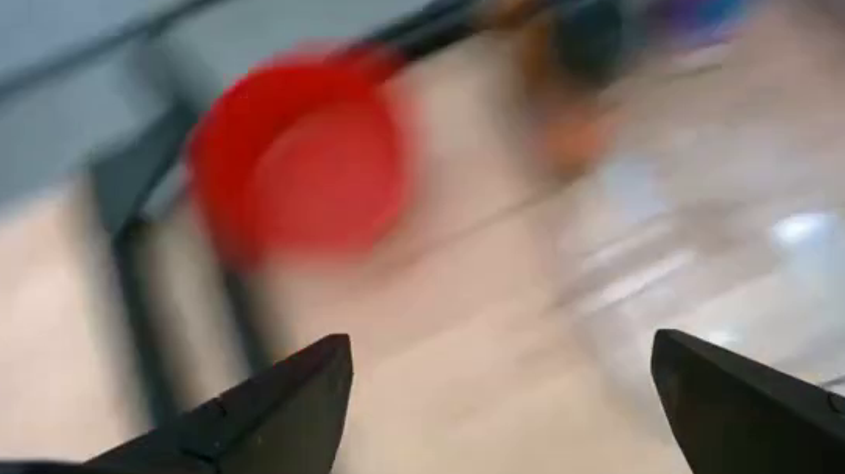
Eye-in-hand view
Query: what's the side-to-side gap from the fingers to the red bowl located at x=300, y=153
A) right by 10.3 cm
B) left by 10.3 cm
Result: B)
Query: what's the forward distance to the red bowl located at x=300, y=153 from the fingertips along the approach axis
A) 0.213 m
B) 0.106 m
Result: A)
